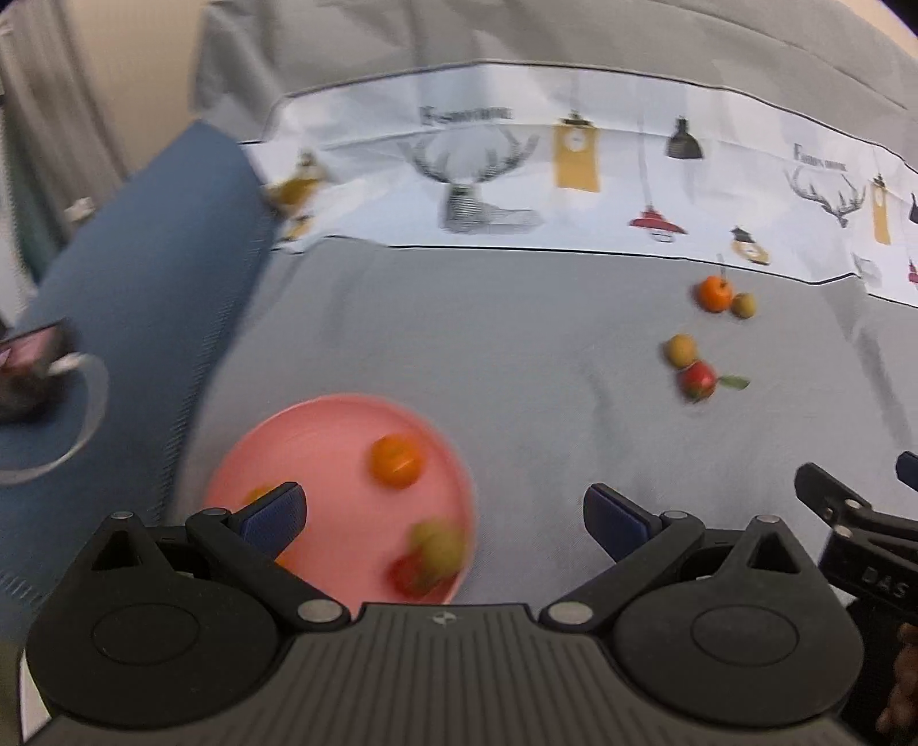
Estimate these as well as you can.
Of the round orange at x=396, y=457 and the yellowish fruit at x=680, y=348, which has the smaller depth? The round orange
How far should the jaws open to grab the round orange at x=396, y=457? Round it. About 4 cm
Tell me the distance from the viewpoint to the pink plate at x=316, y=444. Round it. About 32 cm
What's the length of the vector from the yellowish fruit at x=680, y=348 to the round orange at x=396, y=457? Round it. About 27 cm
